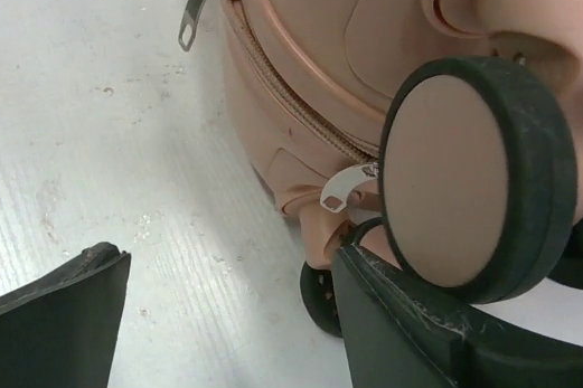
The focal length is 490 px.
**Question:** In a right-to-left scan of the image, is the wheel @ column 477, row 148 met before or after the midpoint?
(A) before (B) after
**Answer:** A

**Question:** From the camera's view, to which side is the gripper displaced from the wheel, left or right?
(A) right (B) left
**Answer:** B

